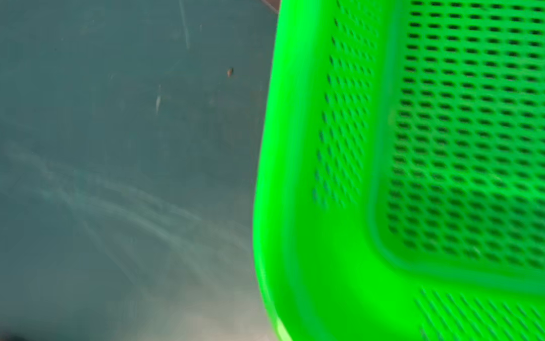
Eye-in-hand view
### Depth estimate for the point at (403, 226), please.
Relative to the camera, the point at (403, 226) sits at a depth of 19.0 cm.

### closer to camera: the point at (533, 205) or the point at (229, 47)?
Of the two, the point at (533, 205) and the point at (229, 47), the one nearest the camera is the point at (533, 205).

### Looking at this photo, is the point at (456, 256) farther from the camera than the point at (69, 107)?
no

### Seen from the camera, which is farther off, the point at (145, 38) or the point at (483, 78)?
As for the point at (145, 38) and the point at (483, 78), the farther away is the point at (145, 38).

